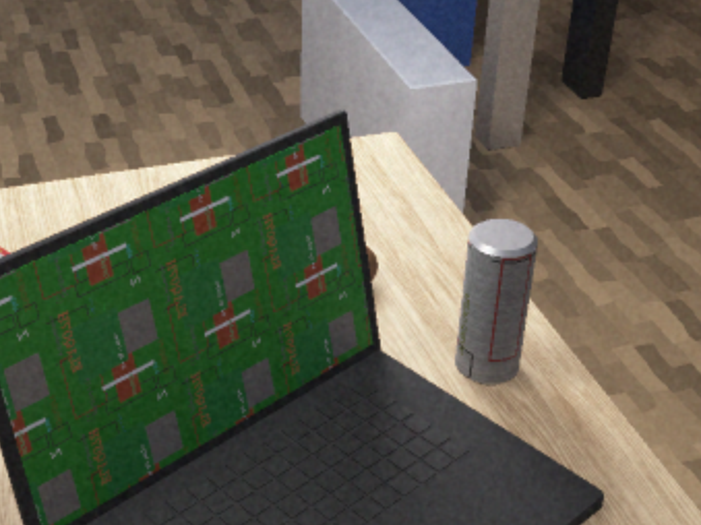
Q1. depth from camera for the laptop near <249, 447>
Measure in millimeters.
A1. 920

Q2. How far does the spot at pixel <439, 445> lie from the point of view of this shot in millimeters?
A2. 932

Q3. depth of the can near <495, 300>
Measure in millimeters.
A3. 960

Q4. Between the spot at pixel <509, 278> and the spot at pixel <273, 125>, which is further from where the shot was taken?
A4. spot at pixel <273, 125>

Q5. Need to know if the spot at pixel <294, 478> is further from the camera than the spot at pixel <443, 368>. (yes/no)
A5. No.

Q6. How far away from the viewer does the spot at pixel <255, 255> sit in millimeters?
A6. 906

